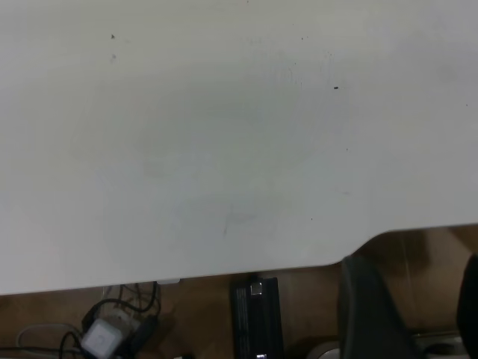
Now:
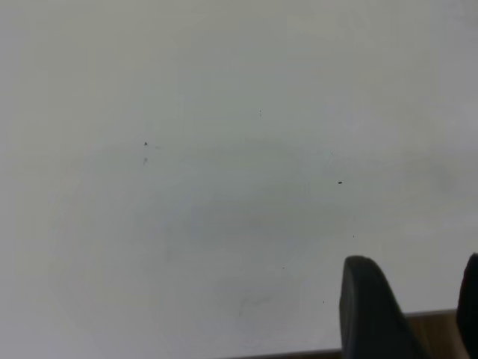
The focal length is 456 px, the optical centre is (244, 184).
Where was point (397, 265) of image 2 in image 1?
[391, 181]
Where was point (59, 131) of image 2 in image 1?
[9, 20]
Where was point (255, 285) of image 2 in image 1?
[241, 202]
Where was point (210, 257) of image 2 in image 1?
[192, 173]
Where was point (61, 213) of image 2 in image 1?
[22, 121]
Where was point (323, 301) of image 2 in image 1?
[311, 219]
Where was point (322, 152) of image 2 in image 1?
[317, 51]
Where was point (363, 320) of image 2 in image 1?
on the gripper
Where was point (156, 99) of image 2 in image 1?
out of view
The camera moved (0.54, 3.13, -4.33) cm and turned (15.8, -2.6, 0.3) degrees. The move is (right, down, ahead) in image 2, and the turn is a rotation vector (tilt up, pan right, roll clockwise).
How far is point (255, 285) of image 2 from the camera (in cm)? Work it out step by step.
Same point in image 1: (241, 202)
Lens distortion: small
Corrected for the turn = (241, 202) rotated by (-15.8, 2.6, -0.3) degrees = (263, 333)
Parallax in y = 333 - 285 = 48 px
Pixels from centre = 333 - 184 = 149 px
Depth = (focal length · move down - pixels from centre · move ahead) / parallax = (456 · 3.13 - 149 · (-4.33)) / 48 = (1427.28 - (-645.17)) / 48 = 2072.45 / 48 = 43.2 cm
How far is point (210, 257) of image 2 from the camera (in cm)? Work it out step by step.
Same point in image 1: (192, 173)
Lens distortion: small
Corrected for the turn = (192, 173) rotated by (-15.8, 2.6, -0.3) degrees = (212, 301)
Parallax in y = 301 - 257 = 44 px
Pixels from centre = 301 - 184 = 117 px
Depth = (focal length · move down - pixels from centre · move ahead) / parallax = (456 · 3.13 - 117 · (-4.33)) / 44 = (1427.28 - (-506.61)) / 44 = 1933.89 / 44 = 44.0 cm
